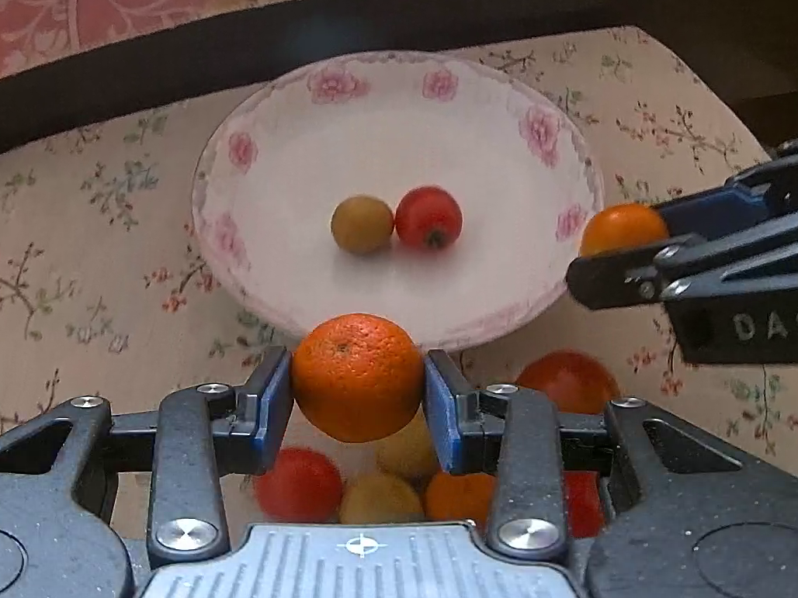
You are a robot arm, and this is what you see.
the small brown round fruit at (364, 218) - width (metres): 0.026
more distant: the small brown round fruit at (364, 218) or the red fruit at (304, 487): small brown round fruit
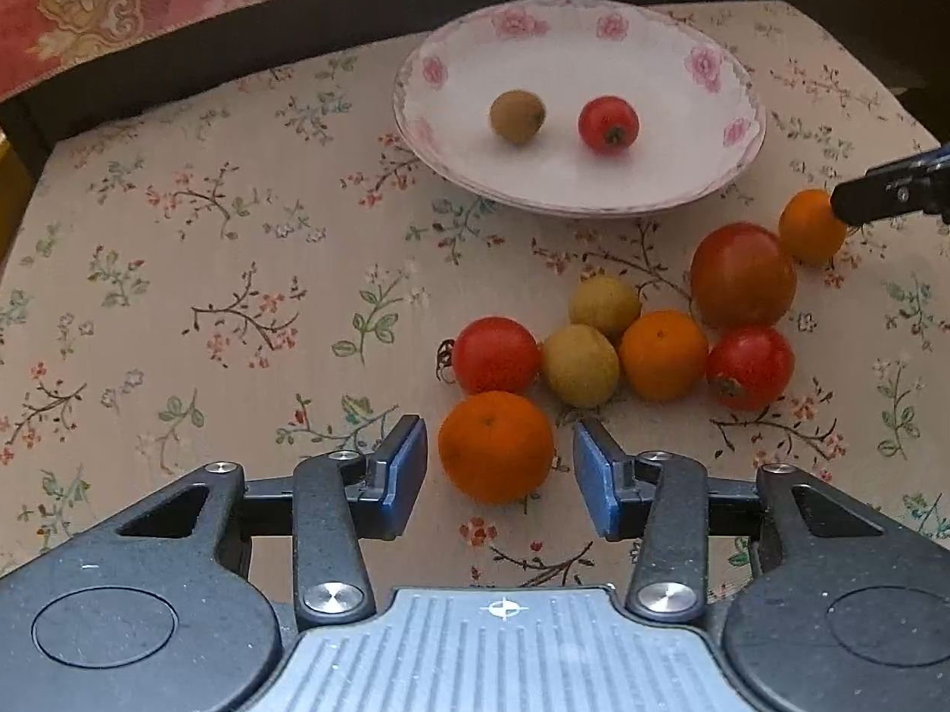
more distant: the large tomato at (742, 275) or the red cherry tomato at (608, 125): red cherry tomato
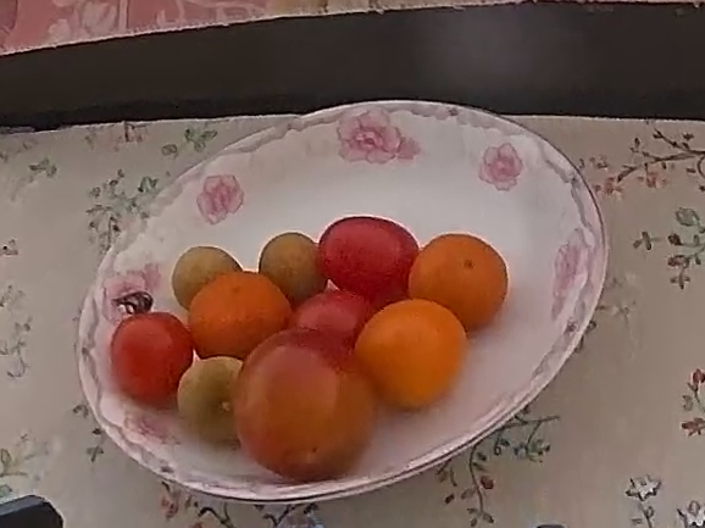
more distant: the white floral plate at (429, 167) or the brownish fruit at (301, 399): white floral plate
